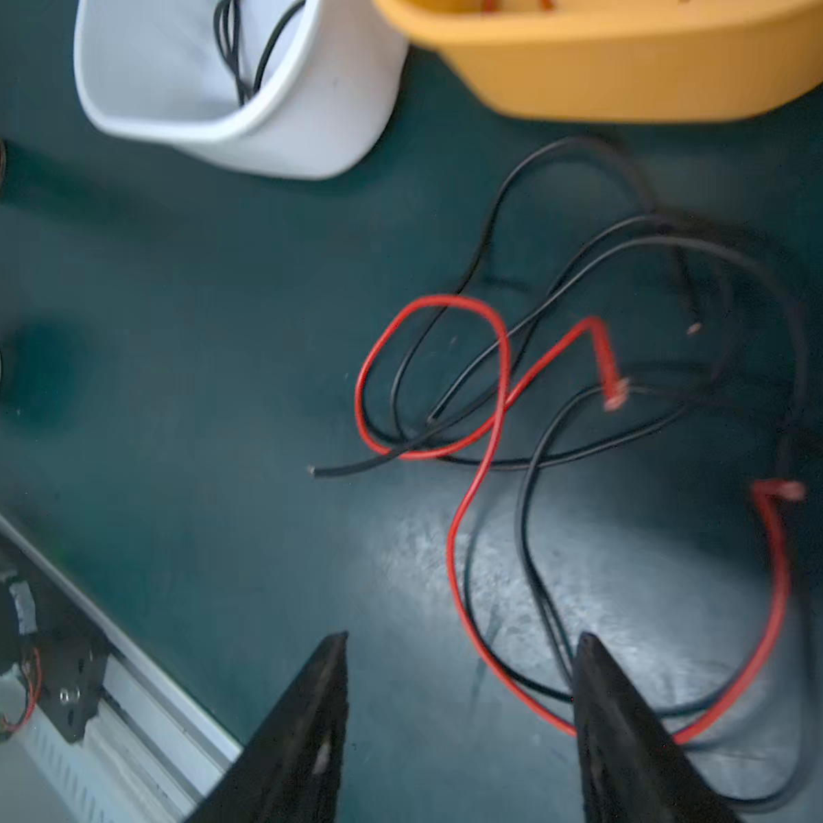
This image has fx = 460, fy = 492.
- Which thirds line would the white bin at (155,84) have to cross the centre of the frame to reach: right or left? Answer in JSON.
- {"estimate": "right"}
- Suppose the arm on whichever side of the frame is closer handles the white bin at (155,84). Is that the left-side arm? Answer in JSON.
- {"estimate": "yes"}
